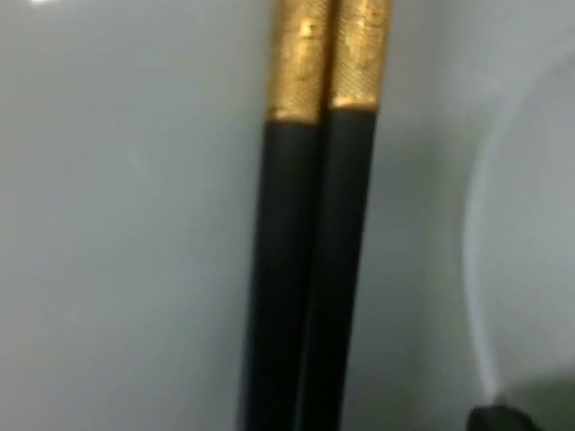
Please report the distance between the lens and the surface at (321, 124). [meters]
Approximately 0.111 meters
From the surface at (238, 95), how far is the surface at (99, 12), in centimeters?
Approximately 2.1 centimeters
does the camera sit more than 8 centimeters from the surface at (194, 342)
Yes
